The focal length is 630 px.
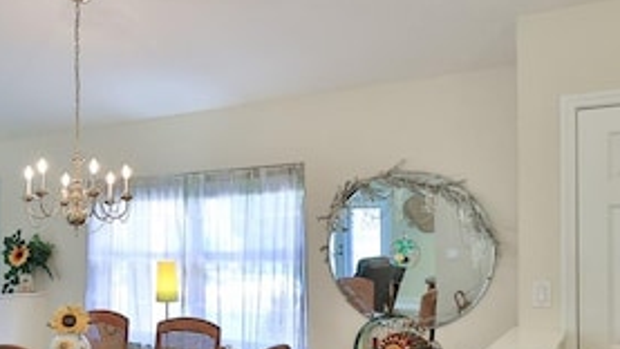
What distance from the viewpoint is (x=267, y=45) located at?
3452 millimetres

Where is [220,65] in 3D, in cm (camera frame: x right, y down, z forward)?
(-53, -61, 369)

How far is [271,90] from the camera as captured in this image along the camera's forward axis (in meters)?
4.03

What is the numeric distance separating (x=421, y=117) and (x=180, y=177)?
5.28ft

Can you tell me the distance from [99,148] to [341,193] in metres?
2.01

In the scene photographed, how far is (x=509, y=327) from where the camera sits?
3.52m

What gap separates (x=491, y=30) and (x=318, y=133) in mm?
1119

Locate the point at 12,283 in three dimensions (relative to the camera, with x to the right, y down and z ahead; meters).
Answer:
(-2.46, 0.89, 4.80)

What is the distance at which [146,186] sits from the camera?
4.48 m

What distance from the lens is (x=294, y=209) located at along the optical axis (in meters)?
3.97

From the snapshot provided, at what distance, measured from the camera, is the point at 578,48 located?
3.12 meters

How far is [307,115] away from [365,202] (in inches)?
26.7

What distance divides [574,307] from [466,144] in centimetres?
105

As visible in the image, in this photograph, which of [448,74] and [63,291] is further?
[63,291]

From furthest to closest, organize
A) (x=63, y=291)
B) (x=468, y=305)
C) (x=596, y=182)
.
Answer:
1. (x=63, y=291)
2. (x=468, y=305)
3. (x=596, y=182)

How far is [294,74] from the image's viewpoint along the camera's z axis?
3.81 meters

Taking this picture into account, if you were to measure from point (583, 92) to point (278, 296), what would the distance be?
6.22 feet

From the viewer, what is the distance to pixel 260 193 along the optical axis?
4067mm

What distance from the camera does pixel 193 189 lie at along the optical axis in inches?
169

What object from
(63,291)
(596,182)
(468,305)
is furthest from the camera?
(63,291)

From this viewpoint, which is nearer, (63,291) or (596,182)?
(596,182)

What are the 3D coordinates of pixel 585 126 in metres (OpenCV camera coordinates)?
(1.10, -0.18, 3.05)
